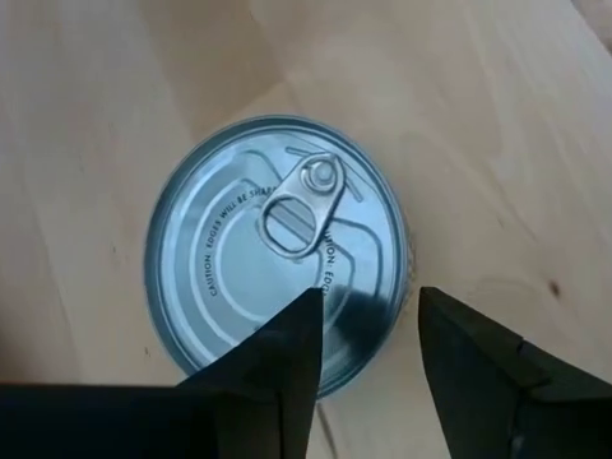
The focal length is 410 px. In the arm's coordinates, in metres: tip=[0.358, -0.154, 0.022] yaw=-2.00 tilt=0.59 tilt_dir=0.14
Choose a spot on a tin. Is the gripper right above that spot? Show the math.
Tin: pixel (277, 221)
Where the gripper would land: (374, 305)
Error right in the picture ≈ -0.028 m
Error up in the picture ≈ 0.023 m
Picture right, in the arm's axes = (cos(yaw), sin(yaw)) = (cos(-2.00), sin(-2.00)) = (-0.416, -0.909)
Picture up, in the arm's axes = (-sin(yaw), cos(yaw)) = (0.909, -0.416)
Move = error right × picture right + error up × picture up = -0.028 × (-0.416, -0.909) + 0.023 × (0.909, -0.416) = (0.033, 0.016) m
Target = tip + move = (0.358, -0.154) + (0.033, 0.016) = (0.391, -0.138) m
Length of the move = √(0.033² + 0.016²) = 0.037 m
Lined up (within 0.02 m)? 0.037 ≥ 0.02, so no
